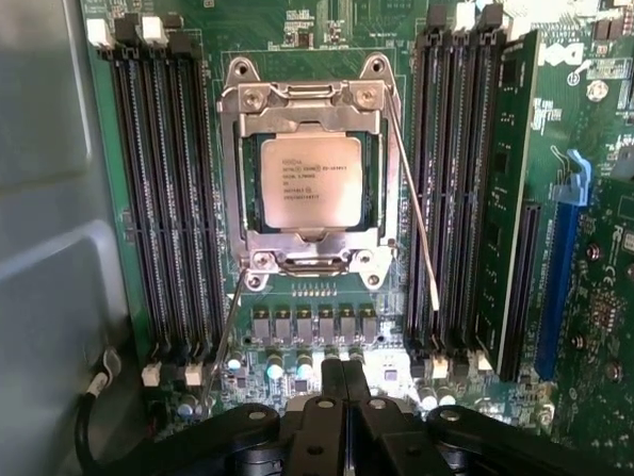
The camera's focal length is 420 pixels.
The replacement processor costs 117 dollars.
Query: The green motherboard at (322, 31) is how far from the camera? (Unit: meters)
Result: I'd estimate 0.171 m.
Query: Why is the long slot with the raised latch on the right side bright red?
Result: It's blue, not red.
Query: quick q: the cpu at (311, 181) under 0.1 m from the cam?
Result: No
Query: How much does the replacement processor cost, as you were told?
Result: 117 dollars
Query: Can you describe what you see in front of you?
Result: A black gripper is in front of a green computer motherboard with a processor in a metal-framed socket, flanked by rows of dark memory slots.
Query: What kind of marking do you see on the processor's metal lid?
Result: Several lines of printed text.
